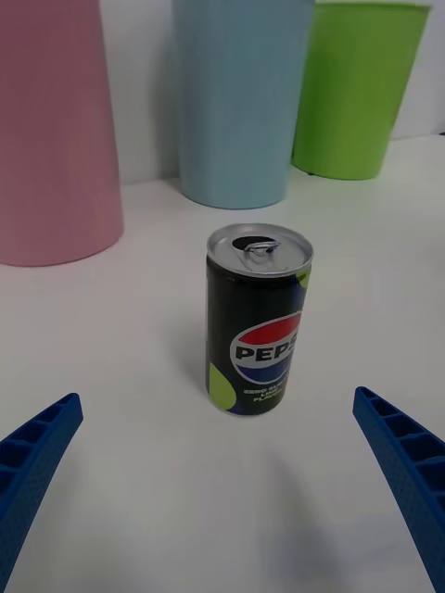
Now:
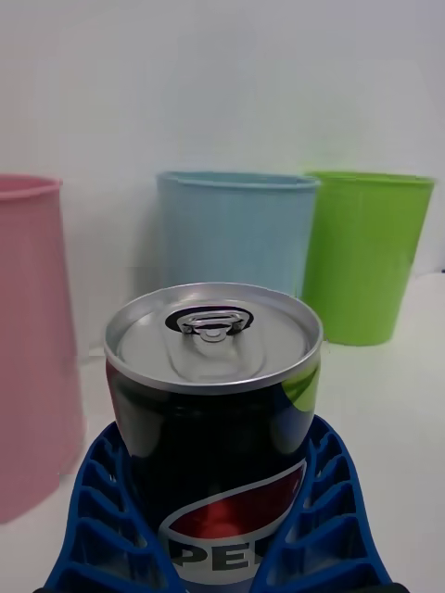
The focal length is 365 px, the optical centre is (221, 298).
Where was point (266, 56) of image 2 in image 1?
out of view
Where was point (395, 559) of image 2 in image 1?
[351, 277]
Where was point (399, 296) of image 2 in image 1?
[387, 132]
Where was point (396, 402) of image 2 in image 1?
[371, 211]
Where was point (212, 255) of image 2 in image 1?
[223, 60]
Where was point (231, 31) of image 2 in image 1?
out of view
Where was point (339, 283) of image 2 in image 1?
[334, 117]
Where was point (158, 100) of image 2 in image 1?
out of view
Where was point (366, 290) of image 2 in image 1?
[357, 123]
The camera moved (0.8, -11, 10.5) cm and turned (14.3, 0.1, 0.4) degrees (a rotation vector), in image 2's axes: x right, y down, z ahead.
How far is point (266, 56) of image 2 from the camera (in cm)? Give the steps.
Match in image 1: out of view, so can't triangulate
Depth by eye ≈ 43.1 cm
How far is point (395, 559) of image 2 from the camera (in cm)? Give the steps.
Match in image 1: (351, 277)
Lens distortion: small
With the camera's turn undone = (351, 277) rotated by (-14.3, -0.1, -0.4) degrees = (353, 368)
Shift in y = 368 - 559 = -191 px
Pixels from centre = 368 - 298 = 70 px
Depth = (focal length * move down - pixels from centre * move ahead) / shift = (365 * (-11) - 70 * 10.5) / (-191) = (-4015 - 735) / (-191) = -4750 / (-191) = 24.9 cm
